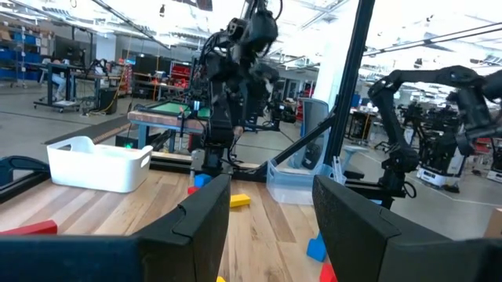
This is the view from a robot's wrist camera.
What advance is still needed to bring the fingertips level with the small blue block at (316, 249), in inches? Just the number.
9.9
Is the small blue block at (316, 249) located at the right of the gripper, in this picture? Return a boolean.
True
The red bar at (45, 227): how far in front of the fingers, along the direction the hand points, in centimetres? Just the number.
21.6
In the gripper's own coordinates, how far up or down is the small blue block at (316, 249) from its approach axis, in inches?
10.4 down
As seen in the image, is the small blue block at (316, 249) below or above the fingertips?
Below
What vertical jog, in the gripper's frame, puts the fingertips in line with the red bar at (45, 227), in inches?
7.6 down
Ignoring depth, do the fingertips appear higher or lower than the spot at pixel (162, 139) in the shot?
Lower
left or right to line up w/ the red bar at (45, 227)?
left
